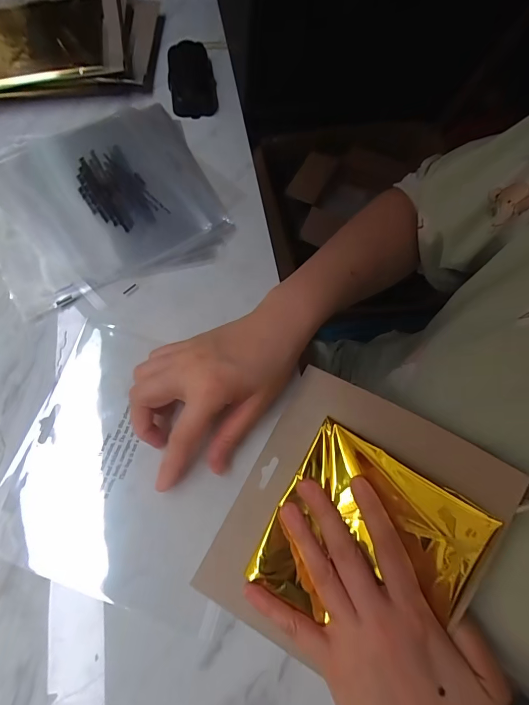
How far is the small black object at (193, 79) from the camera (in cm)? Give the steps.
Edges: (183, 40), (197, 119)
Real size ≈ 9.7 cm
Apparent size = √((197 - 183)² + (119 - 40)²) = 80 px
Focal length ≈ 360 px
Distance from the camera = focal length · real size / apparent size = 360 · 9.7 / 80 = 43.6 cm
